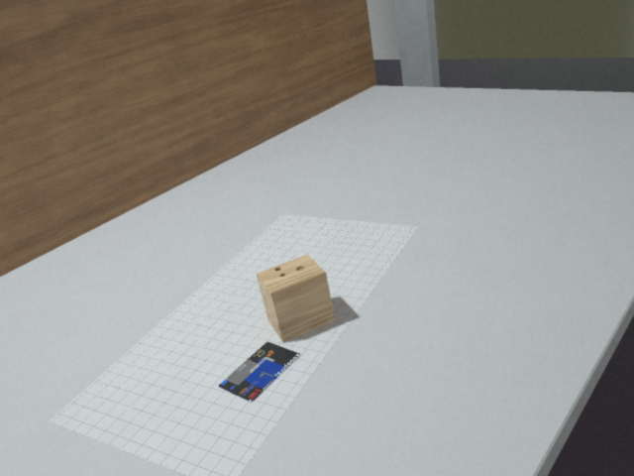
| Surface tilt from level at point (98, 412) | 0 deg |
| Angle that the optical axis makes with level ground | 28 deg |
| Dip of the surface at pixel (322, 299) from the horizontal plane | 90 deg |
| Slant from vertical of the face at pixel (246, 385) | 90 deg |
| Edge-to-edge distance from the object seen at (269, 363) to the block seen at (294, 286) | 7 millimetres |
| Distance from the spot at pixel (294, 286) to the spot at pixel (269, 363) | 93 millimetres |
